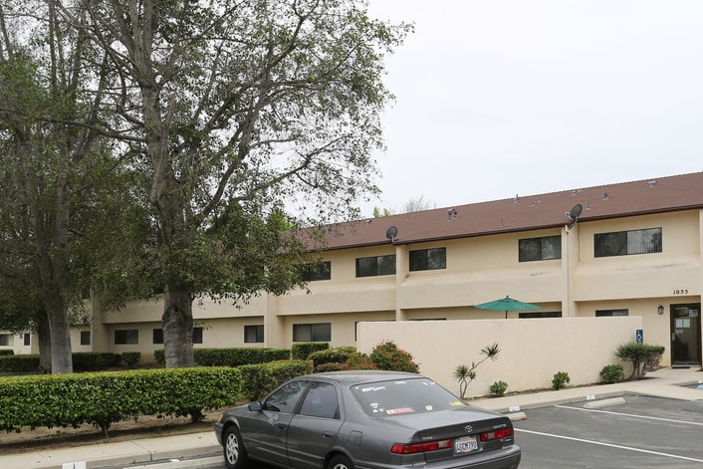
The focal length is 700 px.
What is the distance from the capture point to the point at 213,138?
1790 cm

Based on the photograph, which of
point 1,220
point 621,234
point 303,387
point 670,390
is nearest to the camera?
point 303,387

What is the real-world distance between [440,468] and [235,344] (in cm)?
3415

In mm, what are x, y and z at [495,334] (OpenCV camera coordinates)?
(3675, 2545, 17630)

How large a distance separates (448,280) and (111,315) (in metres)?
26.7

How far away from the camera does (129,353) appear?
4267 cm

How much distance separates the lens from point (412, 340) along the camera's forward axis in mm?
16245

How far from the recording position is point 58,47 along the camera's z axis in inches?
926

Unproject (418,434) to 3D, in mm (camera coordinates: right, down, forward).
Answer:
(662, 1970, 6808)

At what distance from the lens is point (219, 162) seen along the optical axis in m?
16.7

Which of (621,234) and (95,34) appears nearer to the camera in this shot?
(95,34)

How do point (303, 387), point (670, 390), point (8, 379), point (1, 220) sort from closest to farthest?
1. point (303, 387)
2. point (8, 379)
3. point (670, 390)
4. point (1, 220)

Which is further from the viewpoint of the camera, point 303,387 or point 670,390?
point 670,390

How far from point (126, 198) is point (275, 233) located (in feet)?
14.7

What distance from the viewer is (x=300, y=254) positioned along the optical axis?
18860 mm

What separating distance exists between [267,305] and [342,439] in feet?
100

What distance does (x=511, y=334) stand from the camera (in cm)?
1801

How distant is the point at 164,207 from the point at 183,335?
3525 mm

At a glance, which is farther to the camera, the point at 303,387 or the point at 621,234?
the point at 621,234

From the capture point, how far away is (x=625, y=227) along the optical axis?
26.1m

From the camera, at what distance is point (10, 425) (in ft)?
38.0

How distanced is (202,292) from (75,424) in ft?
20.1

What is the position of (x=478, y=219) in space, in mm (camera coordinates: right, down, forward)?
(5745, -668, 31450)
